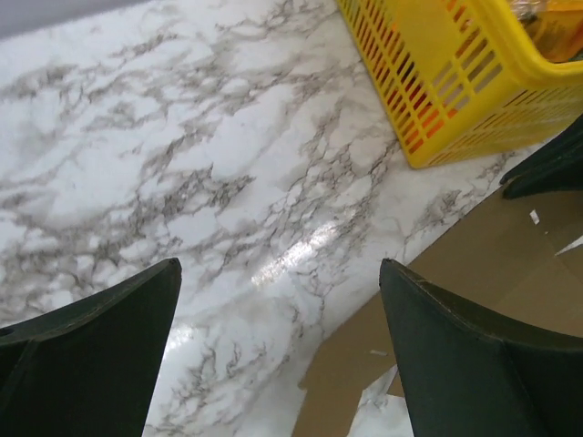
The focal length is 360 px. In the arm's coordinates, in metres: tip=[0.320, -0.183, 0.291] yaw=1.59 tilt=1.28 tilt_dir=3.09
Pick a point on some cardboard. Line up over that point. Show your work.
Cardboard: pixel (501, 259)
Where the gripper would land: (234, 332)
Offset right in the picture ≈ 0.162 m
Offset up in the picture ≈ 0.030 m
Picture right, in the arm's axes = (cos(yaw), sin(yaw)) = (cos(1.59), sin(1.59)) = (-0.019, 1.000)
Picture up, in the arm's axes = (-sin(yaw), cos(yaw)) = (-1.000, -0.019)
Move = offset right * picture right + offset up * picture up = 0.162 * (-0.019, 1.000) + 0.030 * (-1.000, -0.019) = (-0.033, 0.161) m
Goal = tip + move = (0.320, -0.183) + (-0.033, 0.161) = (0.287, -0.022) m
Distance to move = sqrt((-0.033)^2 + 0.161^2) = 0.164 m
Lined up already (within 0.02 m)? 0.164 >= 0.02, so no
